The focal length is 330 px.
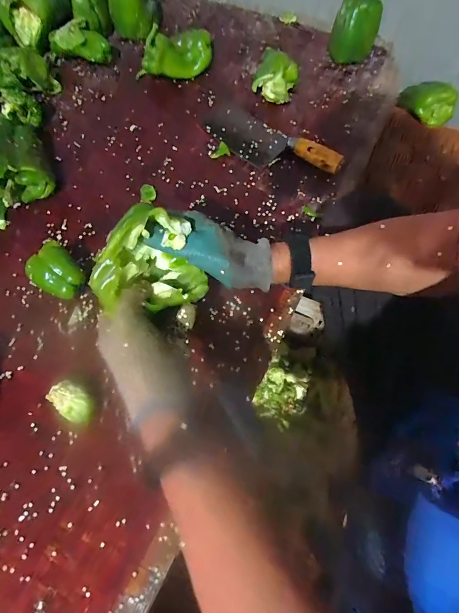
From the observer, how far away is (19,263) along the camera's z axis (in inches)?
20.06

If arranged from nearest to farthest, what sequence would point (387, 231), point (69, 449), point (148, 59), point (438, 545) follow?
point (438, 545), point (387, 231), point (69, 449), point (148, 59)

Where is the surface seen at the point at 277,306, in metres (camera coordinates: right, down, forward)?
(0.069, 0.000, 0.468)

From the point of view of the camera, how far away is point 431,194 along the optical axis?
607mm

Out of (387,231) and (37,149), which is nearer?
(387,231)

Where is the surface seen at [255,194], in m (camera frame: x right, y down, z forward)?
(0.043, -0.182, 0.533)

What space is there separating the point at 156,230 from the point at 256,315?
0.210 meters

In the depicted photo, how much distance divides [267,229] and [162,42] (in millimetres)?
385

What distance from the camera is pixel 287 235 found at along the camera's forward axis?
513 millimetres

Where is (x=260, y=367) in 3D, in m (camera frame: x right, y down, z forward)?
(0.042, 0.083, 0.443)

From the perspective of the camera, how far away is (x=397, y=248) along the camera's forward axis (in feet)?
1.048

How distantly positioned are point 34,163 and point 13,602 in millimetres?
585

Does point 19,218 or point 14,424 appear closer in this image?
point 14,424

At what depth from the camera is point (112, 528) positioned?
380 mm

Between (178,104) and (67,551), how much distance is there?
698 millimetres

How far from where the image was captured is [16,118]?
55.9 centimetres

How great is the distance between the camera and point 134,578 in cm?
36.2

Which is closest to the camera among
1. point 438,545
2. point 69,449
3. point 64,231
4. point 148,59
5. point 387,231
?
point 438,545

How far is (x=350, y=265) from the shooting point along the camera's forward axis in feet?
1.074

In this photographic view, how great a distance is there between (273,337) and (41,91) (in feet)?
2.073

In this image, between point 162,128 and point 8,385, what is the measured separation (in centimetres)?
48.7

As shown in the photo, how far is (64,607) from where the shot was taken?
0.356m
